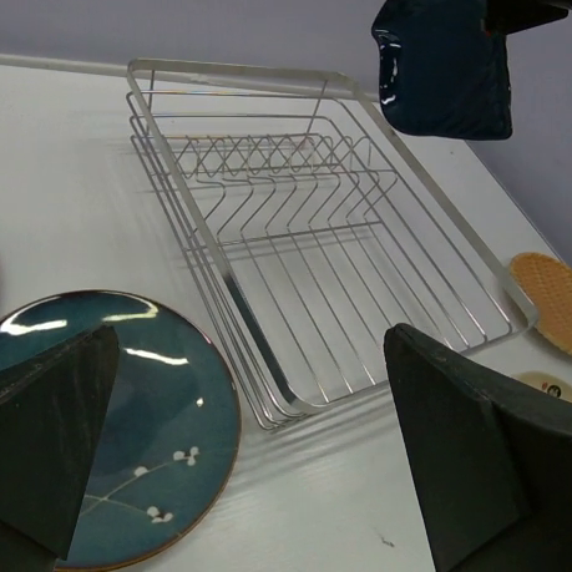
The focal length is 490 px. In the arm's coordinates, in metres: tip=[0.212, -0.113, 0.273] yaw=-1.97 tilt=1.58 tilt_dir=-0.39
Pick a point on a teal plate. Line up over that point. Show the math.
Teal plate: pixel (168, 386)
Going straight down, the gripper lands at: (138, 524)
Error right in the image ~ 0.008 m
Error up in the image ~ 0.107 m
Image right, in the arm's axes = (cos(yaw), sin(yaw)) = (cos(-1.97), sin(-1.97)) = (-0.389, -0.921)
Image up, in the arm's axes = (-sin(yaw), cos(yaw)) = (0.921, -0.389)
Move = error right * image right + error up * image up = 0.008 * (-0.389, -0.921) + 0.107 * (0.921, -0.389) = (0.095, -0.049) m
Target = tip + move = (0.212, -0.113) + (0.095, -0.049) = (0.307, -0.162) m
Distance to move = sqrt(0.095**2 + (-0.049)**2) = 0.107 m
Lined up to begin with (within 0.02 m)? 0.107 >= 0.02, so no
